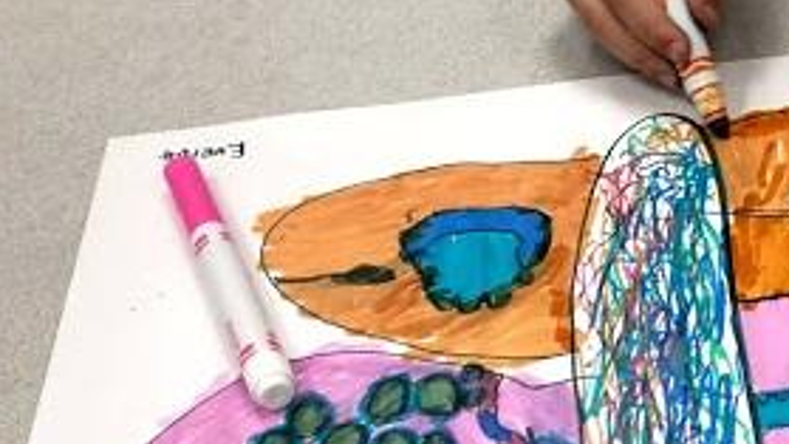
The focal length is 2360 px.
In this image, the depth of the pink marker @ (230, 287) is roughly 80.0 centimetres.
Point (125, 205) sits 85.1 centimetres from the camera.
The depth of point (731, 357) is 76.3 centimetres.
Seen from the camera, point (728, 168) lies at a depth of 82.6 centimetres.
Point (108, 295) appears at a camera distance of 81.8 centimetres.
